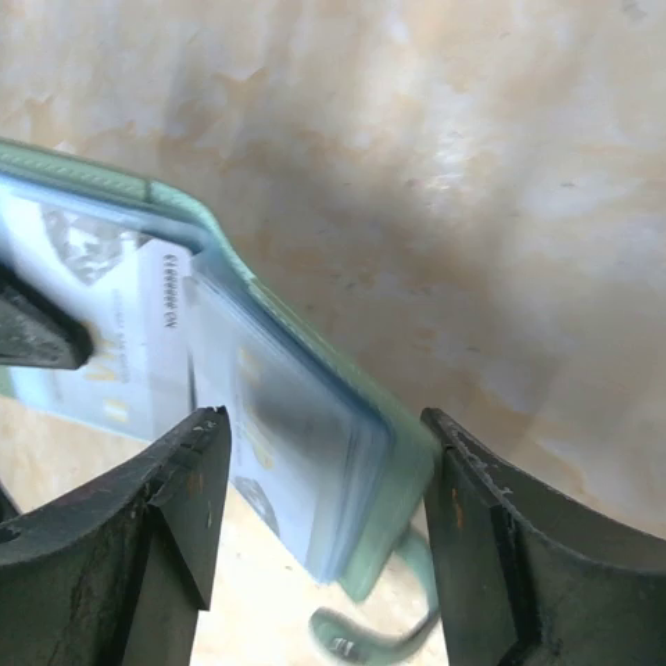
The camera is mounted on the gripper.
<question>In which lateral direction, left or right, does the VIP credit card @ (104, 269) sit relative to the gripper?</question>
<answer>left</answer>
<question>How far forward, along the gripper's axis, is the VIP credit card @ (104, 269) from the tips of the jaws, in cm? No need to be exact. Just the number.</question>
<answer>4</answer>
